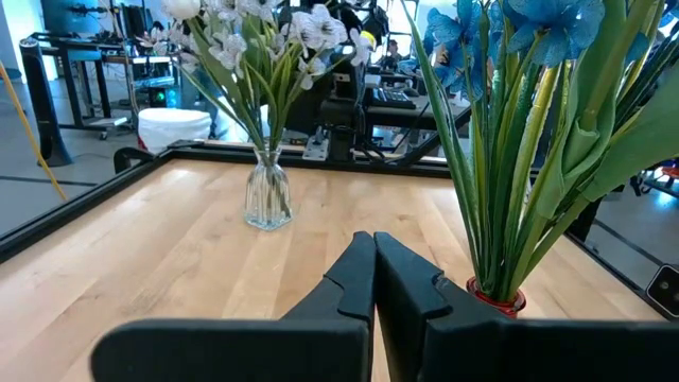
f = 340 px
Of the two, the point at (41, 69) and the point at (232, 276), which is closest to the camera?
The point at (232, 276)
what is distance of the point at (38, 183) to the camera
270 centimetres
Measure the point at (494, 107) to the point at (232, 276), straight line.
32 centimetres
At what distance from the camera does the point at (494, 107) appear?
15 centimetres
dist the point at (161, 101) to the point at (41, 69)?
184 centimetres
What is the depth value of the point at (308, 70)?
40 centimetres
Distance of the point at (53, 151) from the lens?
308 centimetres
Estimate the distance between the camera and the point at (161, 101).
476 centimetres
